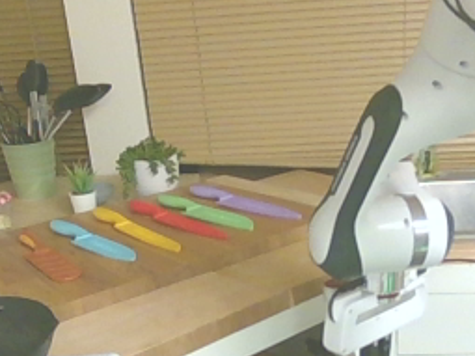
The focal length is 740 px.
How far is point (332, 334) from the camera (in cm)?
99.4
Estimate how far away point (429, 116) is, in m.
0.746
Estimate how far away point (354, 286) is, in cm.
100.2
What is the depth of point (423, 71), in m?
0.738
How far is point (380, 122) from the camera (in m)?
0.767
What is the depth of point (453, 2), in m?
0.683
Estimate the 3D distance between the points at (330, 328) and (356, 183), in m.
0.251
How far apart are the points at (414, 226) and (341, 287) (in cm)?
14.7
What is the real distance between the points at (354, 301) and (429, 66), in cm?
35.7
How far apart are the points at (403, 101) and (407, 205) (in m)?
0.171
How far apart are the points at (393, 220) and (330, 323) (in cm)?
18.5
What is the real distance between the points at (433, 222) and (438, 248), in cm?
3.3
